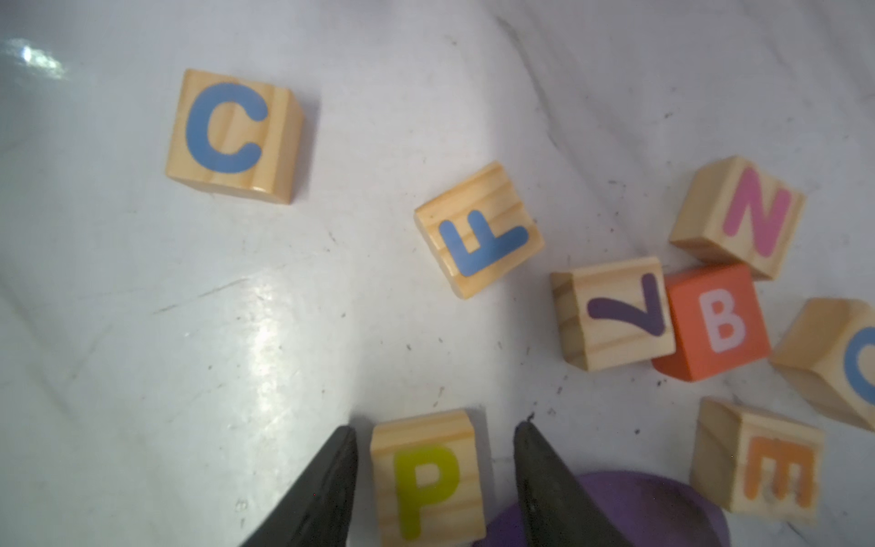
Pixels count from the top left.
Input: Jaw opening for the block at (478, 229)? Use millimetres. Format: JSON
Output: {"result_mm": 31}
Input: The block at (478, 229) — depth? Use millimetres. Format: JSON
Output: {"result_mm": 91}
